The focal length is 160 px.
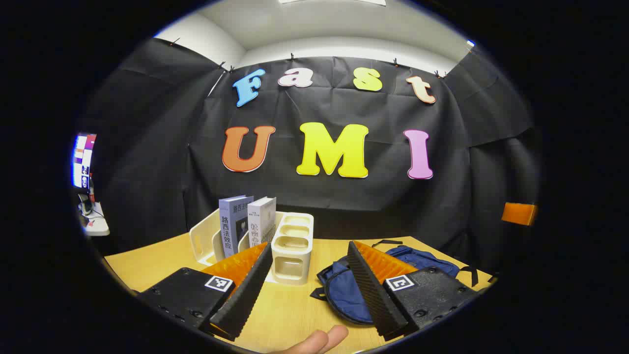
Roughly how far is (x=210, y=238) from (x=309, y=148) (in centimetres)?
65.2

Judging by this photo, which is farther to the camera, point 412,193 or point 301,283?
point 412,193

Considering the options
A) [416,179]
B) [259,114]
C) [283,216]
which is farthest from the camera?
[259,114]

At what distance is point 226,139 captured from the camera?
805 mm

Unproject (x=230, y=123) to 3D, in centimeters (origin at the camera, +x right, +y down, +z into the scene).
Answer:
(-52.5, -39.9, 82.2)

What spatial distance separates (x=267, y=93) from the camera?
2.724ft

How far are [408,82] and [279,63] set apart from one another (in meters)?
0.941

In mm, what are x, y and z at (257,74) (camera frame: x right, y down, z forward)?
(-416, -875, 845)

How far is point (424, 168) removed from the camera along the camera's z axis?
0.663 meters

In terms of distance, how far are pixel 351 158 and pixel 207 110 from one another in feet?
3.412

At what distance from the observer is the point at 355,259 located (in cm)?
12.1

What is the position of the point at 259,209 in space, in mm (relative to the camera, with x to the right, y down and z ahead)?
(-138, 89, 372)

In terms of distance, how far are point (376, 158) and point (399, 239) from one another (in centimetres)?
51.3

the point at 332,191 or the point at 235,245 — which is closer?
the point at 235,245

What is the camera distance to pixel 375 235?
75.1 centimetres

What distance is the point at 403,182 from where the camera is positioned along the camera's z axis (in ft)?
2.372

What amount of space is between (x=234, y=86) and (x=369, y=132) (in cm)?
102.1

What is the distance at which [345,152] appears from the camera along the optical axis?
77.1cm

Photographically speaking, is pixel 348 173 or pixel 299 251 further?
pixel 348 173

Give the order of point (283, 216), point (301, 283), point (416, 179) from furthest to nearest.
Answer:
point (416, 179), point (283, 216), point (301, 283)

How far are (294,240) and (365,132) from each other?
686 millimetres

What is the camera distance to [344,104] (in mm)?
795

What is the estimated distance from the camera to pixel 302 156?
793 millimetres
